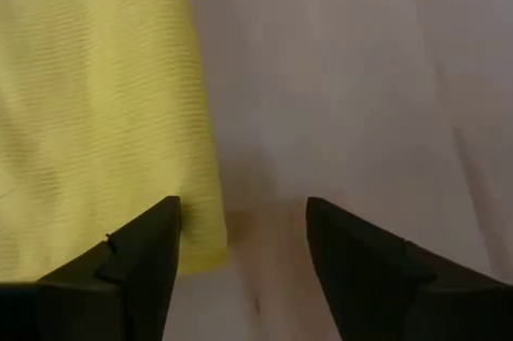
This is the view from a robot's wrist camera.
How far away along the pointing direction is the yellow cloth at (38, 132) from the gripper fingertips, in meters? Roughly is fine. 0.02 m.
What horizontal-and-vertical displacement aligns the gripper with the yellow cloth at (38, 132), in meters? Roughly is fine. 0.07 m to the left, 0.02 m up.
